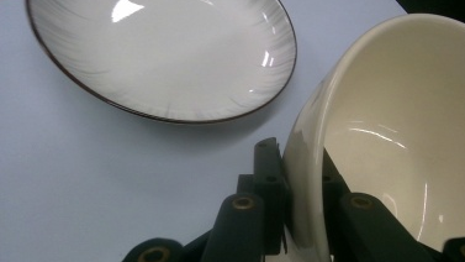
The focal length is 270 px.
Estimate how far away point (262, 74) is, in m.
0.222
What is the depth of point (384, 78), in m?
0.112
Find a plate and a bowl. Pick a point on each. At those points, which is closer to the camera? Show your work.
Plate: pixel (184, 58), depth: about 20.8 cm
Bowl: pixel (411, 114), depth: about 12.4 cm
Comparison: 12.4 < 20.8
Closer: bowl
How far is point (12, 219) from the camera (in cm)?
13.8
